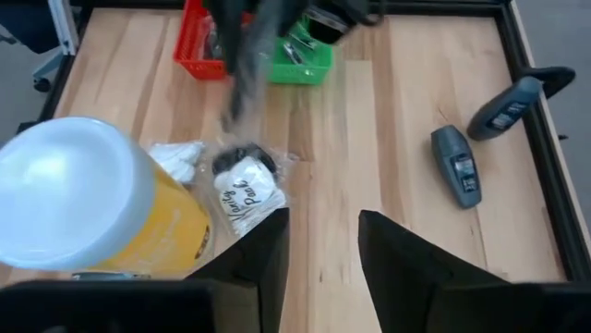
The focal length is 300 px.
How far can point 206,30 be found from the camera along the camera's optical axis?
1.642ft

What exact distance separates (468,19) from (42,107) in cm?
72.6

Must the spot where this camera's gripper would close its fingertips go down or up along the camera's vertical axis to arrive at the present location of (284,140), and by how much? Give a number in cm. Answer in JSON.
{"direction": "up", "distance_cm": 6.0}

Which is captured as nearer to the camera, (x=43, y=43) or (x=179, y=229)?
(x=179, y=229)

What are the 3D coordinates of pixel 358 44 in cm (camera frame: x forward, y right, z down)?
(51.1, 10.7, -21.0)

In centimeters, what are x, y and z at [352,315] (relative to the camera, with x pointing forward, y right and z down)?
(36.0, 6.8, 17.8)

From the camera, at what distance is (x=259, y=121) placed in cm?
45.7

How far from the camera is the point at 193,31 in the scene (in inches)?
18.97

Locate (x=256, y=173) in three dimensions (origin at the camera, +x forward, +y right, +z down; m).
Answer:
(0.391, -0.052, 0.007)

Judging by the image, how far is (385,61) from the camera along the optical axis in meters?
0.497

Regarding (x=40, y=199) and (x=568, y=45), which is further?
(x=568, y=45)

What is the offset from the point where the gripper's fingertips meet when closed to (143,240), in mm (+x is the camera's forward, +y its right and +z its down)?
(116, -126, 36)

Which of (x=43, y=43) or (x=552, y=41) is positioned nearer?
(x=43, y=43)

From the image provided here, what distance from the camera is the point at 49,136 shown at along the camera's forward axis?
0.685 feet

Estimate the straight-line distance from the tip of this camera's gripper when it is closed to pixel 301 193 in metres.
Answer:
0.307

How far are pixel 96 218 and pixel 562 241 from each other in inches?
20.21

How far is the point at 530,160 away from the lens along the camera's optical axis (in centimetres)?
43.3

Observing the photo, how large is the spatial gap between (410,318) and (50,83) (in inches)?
72.60

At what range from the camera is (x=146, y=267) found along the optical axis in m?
0.262

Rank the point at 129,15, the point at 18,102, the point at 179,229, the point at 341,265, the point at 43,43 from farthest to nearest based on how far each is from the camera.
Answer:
the point at 18,102
the point at 43,43
the point at 129,15
the point at 341,265
the point at 179,229

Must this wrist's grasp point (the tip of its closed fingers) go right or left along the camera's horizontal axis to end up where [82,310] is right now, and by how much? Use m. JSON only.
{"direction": "left", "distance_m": 0.037}

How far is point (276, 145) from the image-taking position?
1.449ft

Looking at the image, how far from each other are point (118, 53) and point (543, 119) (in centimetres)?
68.3

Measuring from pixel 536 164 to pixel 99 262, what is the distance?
53.5cm

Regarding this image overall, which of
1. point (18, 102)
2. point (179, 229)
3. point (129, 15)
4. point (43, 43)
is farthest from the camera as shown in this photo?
point (18, 102)

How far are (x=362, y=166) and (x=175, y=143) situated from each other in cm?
26.5

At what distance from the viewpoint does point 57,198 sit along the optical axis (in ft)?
0.633
